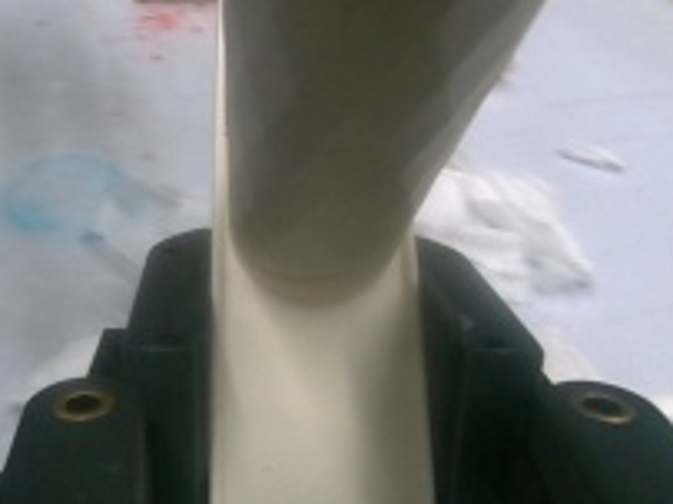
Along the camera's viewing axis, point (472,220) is 295 millimetres out.
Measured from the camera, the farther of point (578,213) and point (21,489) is point (578,213).
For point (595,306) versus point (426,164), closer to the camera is point (426,164).
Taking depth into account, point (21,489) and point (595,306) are 251 millimetres apart.
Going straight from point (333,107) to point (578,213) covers 261 millimetres.
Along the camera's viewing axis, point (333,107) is 71 millimetres out.
